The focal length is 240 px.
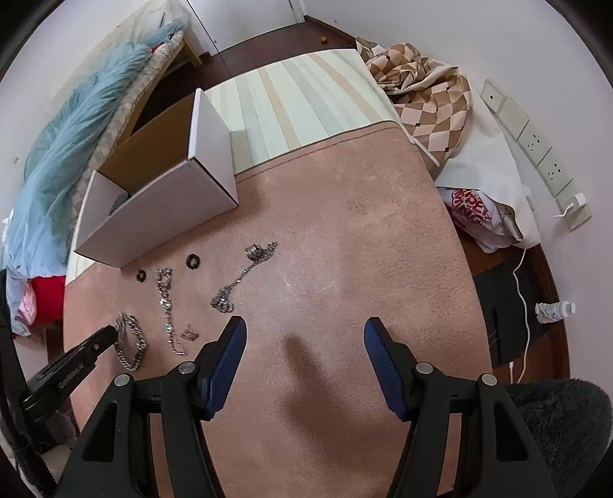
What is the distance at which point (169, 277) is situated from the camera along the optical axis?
195mm

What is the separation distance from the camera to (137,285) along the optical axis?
20.4 centimetres

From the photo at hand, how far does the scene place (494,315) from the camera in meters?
0.451

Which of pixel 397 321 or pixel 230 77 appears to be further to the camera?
pixel 230 77

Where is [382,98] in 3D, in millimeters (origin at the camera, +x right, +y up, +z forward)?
(89, 185, 212)

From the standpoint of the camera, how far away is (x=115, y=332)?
18.0 cm

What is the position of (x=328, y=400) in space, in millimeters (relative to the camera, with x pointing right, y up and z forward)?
(16, -92, 136)

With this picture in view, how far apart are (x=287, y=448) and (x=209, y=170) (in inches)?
8.19

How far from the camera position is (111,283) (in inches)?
8.62

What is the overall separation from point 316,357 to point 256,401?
5.5 cm

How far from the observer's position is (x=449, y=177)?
0.469 meters

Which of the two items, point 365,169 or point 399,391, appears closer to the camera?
point 399,391

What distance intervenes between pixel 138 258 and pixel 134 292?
38 millimetres

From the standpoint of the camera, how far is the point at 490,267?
49.9 cm

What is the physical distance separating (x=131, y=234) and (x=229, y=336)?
164 millimetres

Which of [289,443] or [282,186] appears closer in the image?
[289,443]

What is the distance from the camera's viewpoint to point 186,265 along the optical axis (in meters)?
0.194

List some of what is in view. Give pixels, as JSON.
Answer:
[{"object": "pendant necklace", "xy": [241, 276]}]
